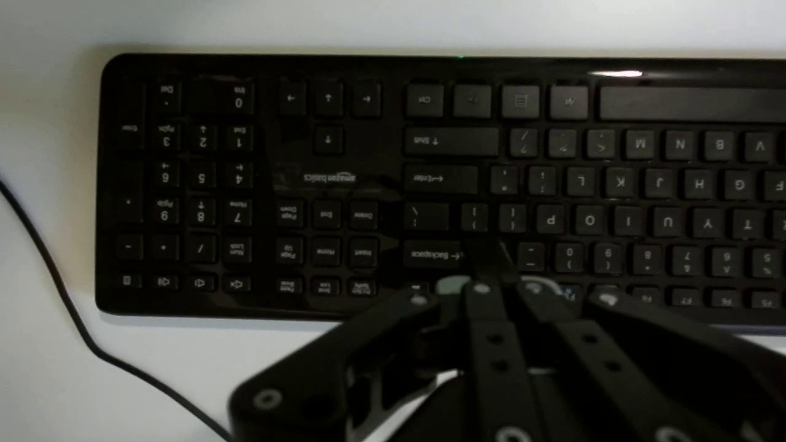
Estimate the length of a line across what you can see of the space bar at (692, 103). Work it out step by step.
Real size ≈ 1.6 cm
Opposite edges: (692, 120), (693, 87)
Apparent size = √((693 - 692)² + (120 - 87)²) = 33 px
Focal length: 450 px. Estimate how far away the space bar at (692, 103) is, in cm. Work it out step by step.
Distance = focal length · real size / apparent size = 450 · 1.6 / 33 = 21.8 cm
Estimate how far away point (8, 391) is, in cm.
26.5
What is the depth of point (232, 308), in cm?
23.5
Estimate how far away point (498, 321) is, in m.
0.104
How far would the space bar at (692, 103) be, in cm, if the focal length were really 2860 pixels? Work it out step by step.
Distance = focal length · real size / apparent size = 2860 · 1.6 / 33 = 138.7 cm
